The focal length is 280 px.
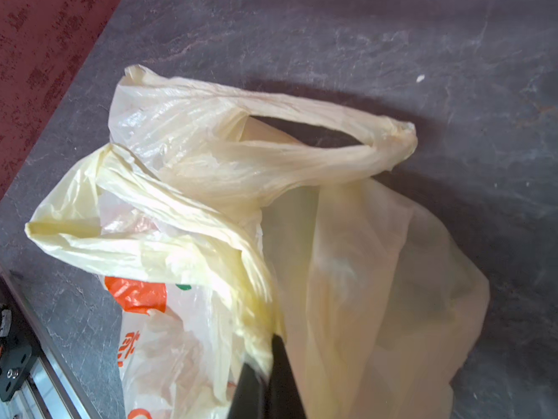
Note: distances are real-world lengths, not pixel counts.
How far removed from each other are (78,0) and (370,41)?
0.665 metres

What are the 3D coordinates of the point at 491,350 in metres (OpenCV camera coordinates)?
(0.137, 0.085, 0.198)

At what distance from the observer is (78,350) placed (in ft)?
1.115

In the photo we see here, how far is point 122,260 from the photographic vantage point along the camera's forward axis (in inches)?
5.07

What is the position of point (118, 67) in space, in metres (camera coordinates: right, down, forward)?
(-0.304, -0.253, 0.503)

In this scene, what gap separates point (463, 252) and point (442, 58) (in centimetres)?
16.7

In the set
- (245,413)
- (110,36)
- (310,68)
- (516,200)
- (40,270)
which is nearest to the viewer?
(245,413)

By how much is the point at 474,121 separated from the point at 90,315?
1.496 feet

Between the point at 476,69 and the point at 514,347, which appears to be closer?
the point at 514,347

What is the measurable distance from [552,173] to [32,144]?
85.4 centimetres

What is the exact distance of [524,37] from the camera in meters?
0.242

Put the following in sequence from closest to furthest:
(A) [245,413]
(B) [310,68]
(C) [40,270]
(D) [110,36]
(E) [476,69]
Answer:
1. (A) [245,413]
2. (E) [476,69]
3. (B) [310,68]
4. (C) [40,270]
5. (D) [110,36]

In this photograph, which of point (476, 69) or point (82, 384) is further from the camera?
point (82, 384)

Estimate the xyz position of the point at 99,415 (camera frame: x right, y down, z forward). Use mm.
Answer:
(-193, 205, 301)

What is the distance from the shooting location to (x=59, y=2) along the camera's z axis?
550 millimetres

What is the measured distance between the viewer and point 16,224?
1.592 feet

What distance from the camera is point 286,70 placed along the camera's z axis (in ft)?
1.098

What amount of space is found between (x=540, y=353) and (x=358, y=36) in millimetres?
297

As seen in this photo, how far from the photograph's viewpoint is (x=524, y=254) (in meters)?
0.204

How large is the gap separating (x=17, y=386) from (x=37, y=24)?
0.621m

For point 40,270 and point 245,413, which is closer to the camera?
point 245,413

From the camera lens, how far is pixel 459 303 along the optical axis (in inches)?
8.08

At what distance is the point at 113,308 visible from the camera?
0.336 m
